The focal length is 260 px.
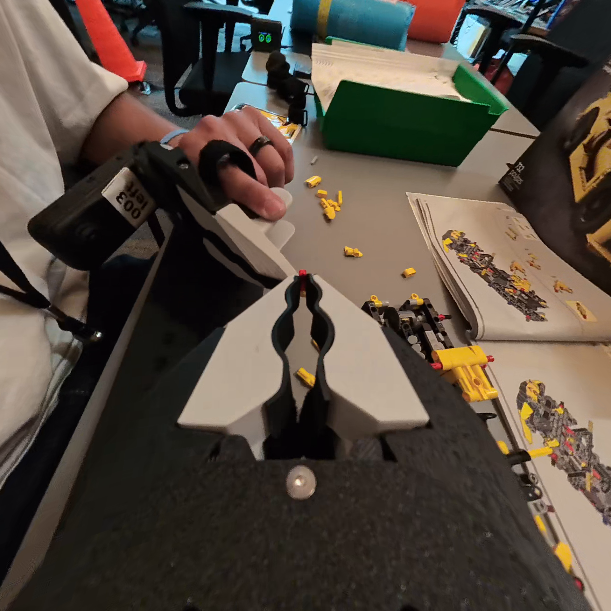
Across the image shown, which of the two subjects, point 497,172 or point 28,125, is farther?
point 497,172

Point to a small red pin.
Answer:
(302,273)

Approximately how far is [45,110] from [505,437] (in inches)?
21.13

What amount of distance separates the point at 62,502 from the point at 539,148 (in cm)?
69.5

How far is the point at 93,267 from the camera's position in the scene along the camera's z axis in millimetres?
194

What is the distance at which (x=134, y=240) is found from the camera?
3.541ft

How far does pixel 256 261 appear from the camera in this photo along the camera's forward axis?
157 mm

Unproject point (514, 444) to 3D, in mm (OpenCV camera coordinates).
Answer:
(185, 123, 227)

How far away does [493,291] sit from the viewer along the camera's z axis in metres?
0.309

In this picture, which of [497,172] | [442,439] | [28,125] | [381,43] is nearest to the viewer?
[442,439]

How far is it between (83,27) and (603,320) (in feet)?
12.318

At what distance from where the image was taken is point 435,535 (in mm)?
43

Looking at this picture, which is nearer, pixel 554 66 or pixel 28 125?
pixel 28 125

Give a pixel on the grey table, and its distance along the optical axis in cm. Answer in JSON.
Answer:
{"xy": [363, 185], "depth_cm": 41.6}

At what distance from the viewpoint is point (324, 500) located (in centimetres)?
4.7

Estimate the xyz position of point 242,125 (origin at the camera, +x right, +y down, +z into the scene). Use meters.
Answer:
(-0.048, -0.136, 0.193)

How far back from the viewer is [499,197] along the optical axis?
46.0 cm

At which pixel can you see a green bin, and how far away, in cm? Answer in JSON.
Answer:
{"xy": [396, 132], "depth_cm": 43.3}

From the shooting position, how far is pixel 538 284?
32.8cm

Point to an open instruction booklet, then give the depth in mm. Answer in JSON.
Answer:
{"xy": [495, 264], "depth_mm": 347}

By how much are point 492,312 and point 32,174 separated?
1.510 ft
